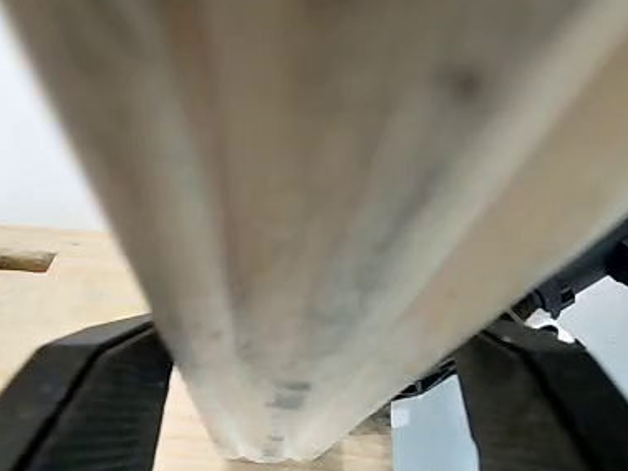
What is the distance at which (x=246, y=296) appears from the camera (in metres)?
0.064

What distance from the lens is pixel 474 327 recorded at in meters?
0.075

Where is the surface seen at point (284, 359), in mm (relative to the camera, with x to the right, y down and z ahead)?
(-5, 19, 75)

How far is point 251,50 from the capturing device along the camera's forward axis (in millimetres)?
43

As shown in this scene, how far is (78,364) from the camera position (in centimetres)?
6.7

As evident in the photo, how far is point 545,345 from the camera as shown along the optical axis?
0.238 feet

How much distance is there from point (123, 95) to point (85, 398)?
3.8 cm

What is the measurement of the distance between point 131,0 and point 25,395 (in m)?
0.049

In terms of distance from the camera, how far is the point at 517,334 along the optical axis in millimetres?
77

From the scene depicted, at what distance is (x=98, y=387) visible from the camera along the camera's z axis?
65 millimetres

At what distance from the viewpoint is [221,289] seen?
0.064 m

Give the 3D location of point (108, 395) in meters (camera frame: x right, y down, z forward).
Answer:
(-0.028, 0.022, 0.067)

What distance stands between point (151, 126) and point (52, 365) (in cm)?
3.9

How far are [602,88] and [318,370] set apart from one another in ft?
0.174

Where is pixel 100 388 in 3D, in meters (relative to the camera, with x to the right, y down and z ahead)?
(-0.029, 0.021, 0.065)

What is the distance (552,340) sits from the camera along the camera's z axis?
0.075 m

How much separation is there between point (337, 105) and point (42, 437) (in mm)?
49
